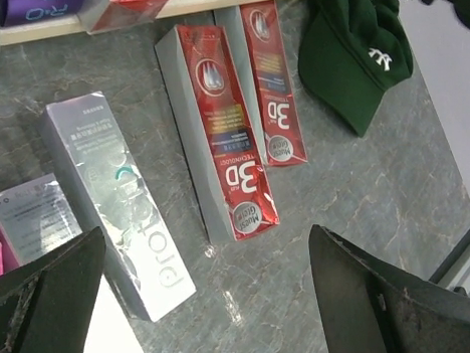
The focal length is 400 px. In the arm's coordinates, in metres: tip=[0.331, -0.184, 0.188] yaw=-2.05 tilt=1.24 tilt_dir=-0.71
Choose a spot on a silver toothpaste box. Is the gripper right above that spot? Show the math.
Silver toothpaste box: pixel (120, 206)
Where the gripper would land: (77, 271)
Offset right in the picture ≈ 0.017 m
Offset up in the picture ≈ 0.044 m
Picture right, in the arm's axes = (cos(yaw), sin(yaw)) = (cos(-2.05), sin(-2.05)) = (-0.461, -0.887)
Picture up, in the arm's axes = (-sin(yaw), cos(yaw)) = (0.887, -0.461)
Move = offset right × picture right + offset up × picture up = 0.017 × (-0.461, -0.887) + 0.044 × (0.887, -0.461) = (0.031, -0.035) m
Goal = tip + move = (0.331, -0.184) + (0.031, -0.035) = (0.362, -0.219) m
Length of the move = √(0.031² + (-0.035)²) = 0.047 m
Lined up (within 0.02 m)? 0.047 ≥ 0.02, so no
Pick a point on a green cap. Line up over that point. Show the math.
Green cap: pixel (356, 45)
Where the gripper would land: (77, 271)
Offset right in the picture ≈ 0.301 m
Offset up in the picture ≈ 0.285 m
Picture right, in the arm's axes = (cos(yaw), sin(yaw)) = (cos(-2.05), sin(-2.05)) = (-0.461, -0.887)
Picture up, in the arm's axes = (-sin(yaw), cos(yaw)) = (0.887, -0.461)
Move = offset right × picture right + offset up × picture up = 0.301 × (-0.461, -0.887) + 0.285 × (0.887, -0.461) = (0.114, -0.398) m
Goal = tip + move = (0.331, -0.184) + (0.114, -0.398) = (0.445, -0.582) m
Length of the move = √(0.114² + (-0.398)²) = 0.414 m
Lined up to begin with (within 0.02 m)? 0.414 ≥ 0.02, so no
